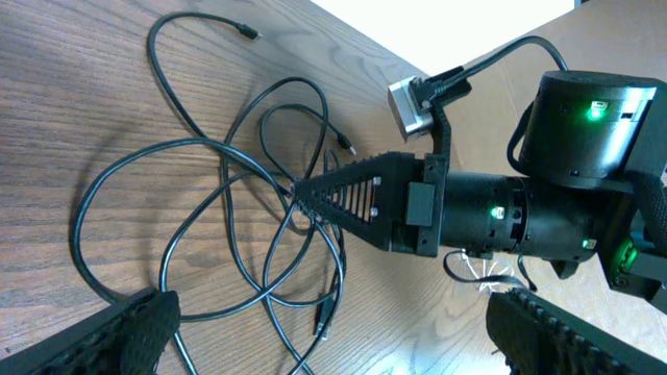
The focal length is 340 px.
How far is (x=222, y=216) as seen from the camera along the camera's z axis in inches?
11.33

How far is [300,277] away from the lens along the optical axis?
34.0 centimetres

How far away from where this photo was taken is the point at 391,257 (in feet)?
1.630

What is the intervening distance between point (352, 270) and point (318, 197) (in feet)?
0.633

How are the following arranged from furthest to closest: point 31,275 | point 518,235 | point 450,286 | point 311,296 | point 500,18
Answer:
point 500,18 > point 450,286 > point 311,296 > point 518,235 > point 31,275

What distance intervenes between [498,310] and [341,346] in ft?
0.969

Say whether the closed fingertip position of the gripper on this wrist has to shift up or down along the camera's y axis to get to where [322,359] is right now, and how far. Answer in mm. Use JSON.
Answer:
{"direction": "down", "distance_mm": 135}

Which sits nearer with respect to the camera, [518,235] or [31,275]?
[31,275]

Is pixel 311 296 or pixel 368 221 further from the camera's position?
pixel 311 296

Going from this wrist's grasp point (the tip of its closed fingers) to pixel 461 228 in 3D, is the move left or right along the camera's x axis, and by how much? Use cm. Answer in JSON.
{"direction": "right", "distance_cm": 8.4}

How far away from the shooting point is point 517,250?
0.738ft

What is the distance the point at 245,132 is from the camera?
336 mm

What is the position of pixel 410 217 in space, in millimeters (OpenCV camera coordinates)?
(45, 18, 207)

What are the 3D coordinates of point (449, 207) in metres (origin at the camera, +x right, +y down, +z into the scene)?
(0.075, 0.013, 0.223)

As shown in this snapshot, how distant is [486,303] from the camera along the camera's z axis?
79.7cm

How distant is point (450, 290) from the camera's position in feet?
2.118

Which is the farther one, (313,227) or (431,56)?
(431,56)

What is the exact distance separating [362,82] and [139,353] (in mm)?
560

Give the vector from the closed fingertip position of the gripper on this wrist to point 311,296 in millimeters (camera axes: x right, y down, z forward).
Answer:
(-24, 77, 250)

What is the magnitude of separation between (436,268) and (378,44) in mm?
467

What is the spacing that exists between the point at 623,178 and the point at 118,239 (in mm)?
311

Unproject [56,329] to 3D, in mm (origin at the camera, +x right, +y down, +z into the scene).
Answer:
(-153, 77, 183)

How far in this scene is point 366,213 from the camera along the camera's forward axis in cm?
24.6

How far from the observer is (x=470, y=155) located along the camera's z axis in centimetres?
94.3

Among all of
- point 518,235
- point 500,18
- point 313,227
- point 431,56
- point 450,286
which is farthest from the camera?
point 431,56

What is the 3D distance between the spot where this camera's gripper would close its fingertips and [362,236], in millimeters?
136

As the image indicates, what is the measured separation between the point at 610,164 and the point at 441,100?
0.107 metres
